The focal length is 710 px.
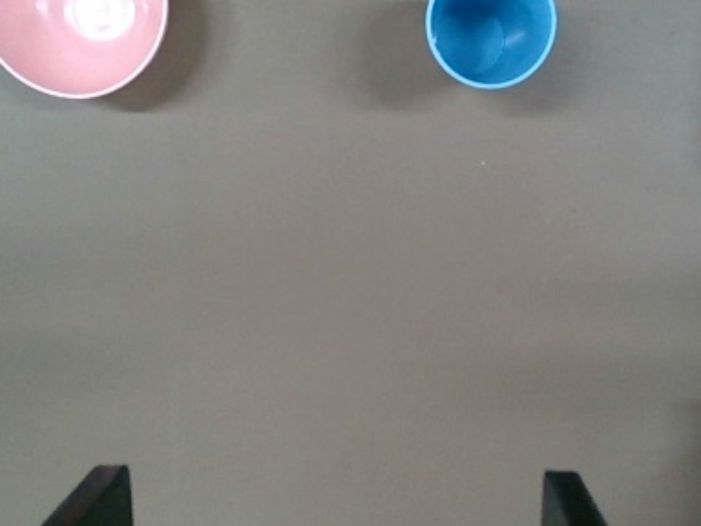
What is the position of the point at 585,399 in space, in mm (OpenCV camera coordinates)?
(200, 115, 595)

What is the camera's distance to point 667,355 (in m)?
0.586

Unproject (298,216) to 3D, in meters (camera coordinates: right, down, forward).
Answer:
(-0.041, -0.038, 0.571)

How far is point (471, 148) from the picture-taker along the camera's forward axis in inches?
21.91

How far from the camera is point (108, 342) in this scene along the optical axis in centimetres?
59.7

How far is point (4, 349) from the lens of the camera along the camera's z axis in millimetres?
602

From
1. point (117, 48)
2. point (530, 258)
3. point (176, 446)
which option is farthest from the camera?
point (176, 446)

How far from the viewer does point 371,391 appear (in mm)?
598

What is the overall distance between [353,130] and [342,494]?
1.016 ft

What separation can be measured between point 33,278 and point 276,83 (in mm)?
254

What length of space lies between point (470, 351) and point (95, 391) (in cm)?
31.4

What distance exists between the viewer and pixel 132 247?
58.1 cm

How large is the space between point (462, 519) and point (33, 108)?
1.615 ft

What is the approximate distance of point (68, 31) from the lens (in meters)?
0.537

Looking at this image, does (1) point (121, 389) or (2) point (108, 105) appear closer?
(2) point (108, 105)

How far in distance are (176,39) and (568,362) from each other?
16.20 inches

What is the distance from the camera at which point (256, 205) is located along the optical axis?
1.873 feet

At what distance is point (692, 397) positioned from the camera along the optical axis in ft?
1.943

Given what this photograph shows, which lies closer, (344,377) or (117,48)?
(117,48)

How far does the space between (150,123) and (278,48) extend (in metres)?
0.117

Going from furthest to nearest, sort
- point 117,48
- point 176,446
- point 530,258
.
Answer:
point 176,446, point 530,258, point 117,48

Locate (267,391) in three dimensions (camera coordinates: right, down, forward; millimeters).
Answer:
(-69, 107, 601)

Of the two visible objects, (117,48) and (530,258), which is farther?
(530,258)
